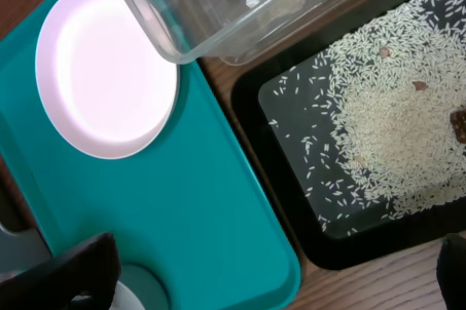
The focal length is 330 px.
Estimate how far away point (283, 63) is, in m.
0.31
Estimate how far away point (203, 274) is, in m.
0.37
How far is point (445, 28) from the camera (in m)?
0.27
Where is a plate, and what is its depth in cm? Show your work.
Location: (107, 80)
Edges: (50, 11), (150, 143)
Apparent size = sqrt((150 - 50)**2 + (143 - 11)**2) = 166 px
Real size ~ 18.3 cm
Distance = focal length * real size / apparent size = 330 * 18.3 / 166 = 36.4 cm
